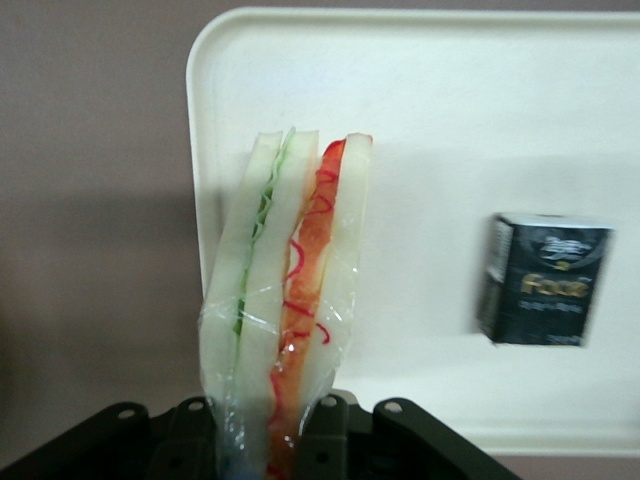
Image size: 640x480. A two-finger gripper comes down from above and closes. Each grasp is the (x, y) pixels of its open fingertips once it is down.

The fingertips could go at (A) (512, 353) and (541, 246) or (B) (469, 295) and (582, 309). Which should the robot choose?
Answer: B

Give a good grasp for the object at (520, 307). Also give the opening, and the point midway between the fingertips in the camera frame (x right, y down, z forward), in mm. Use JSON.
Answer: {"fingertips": [[456, 293], [600, 297]], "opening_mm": 88, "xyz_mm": [124, 30, 233]}

